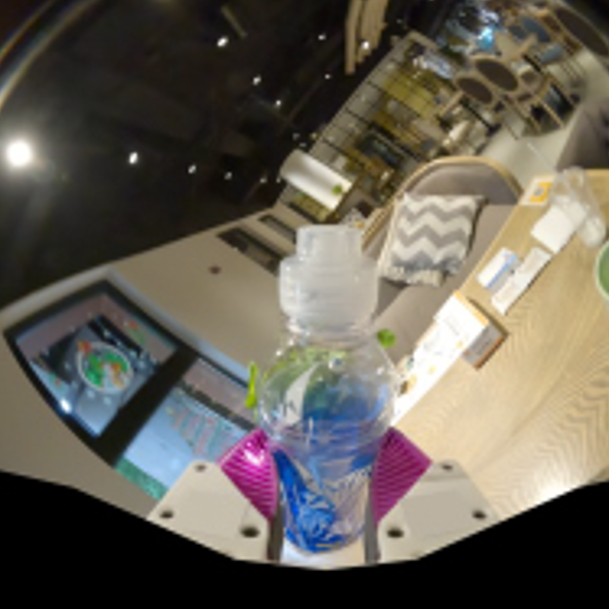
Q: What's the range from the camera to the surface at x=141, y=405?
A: 1.36 m.
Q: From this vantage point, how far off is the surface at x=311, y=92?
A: 4.23 m.
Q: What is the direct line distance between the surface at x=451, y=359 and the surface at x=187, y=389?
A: 1.64 m.
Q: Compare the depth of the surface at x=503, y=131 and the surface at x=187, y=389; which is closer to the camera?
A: The surface at x=187, y=389.
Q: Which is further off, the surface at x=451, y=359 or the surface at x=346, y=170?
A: The surface at x=346, y=170.
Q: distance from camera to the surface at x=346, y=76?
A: 4.55 m.
